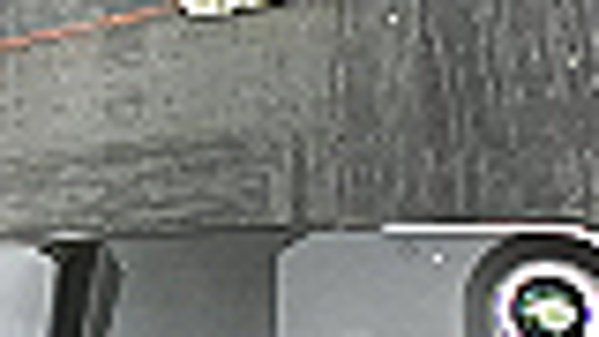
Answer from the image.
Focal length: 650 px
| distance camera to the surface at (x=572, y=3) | 69.0 centimetres |
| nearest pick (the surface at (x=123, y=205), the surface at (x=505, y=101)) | the surface at (x=505, y=101) |
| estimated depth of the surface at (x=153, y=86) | 82.6 centimetres |
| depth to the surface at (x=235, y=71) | 79.3 centimetres |
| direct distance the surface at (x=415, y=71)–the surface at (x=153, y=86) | 32.8 centimetres |
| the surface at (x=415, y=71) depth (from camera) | 72.7 centimetres |
